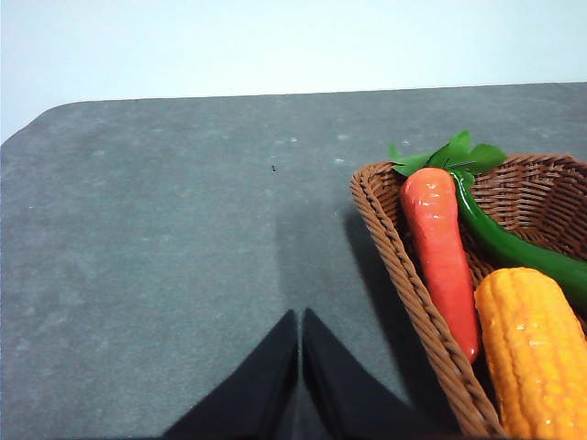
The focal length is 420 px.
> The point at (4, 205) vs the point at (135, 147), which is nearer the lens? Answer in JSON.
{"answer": "point at (4, 205)"}
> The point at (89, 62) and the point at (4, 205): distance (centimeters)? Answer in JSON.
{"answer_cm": 34.1}
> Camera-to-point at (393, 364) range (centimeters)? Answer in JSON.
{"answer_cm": 25.2}
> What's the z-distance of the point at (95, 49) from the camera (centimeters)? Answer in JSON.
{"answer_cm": 64.4}
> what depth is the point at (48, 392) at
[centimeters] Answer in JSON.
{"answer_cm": 23.7}
